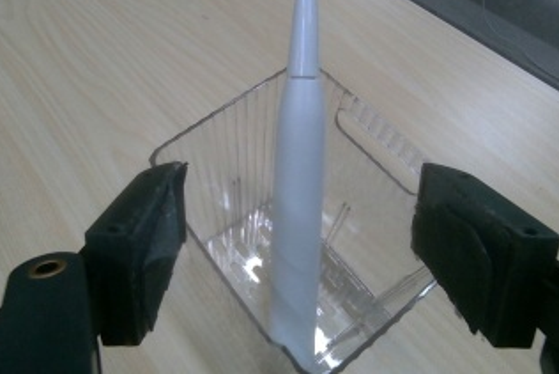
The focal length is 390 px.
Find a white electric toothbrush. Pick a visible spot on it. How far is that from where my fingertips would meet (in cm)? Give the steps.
Where the fingertips would meet: at (295, 183), depth ≈ 11.2 cm
White electric toothbrush: at (299, 135), depth ≈ 16.7 cm
Ahead = object depth − fingertip depth = 16.7 − 11.2 = 5.5 cm
Right of the fingertips ≈ 0.6 cm
Down from the fingertips ≈ -1.8 cm
Straight-line distance = √(ahead² + right² + down²) = √(5.5² + 0.6² + (-1.8)²) = 5.8 cm
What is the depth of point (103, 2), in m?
0.393
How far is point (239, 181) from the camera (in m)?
0.230
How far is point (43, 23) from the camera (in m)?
0.369
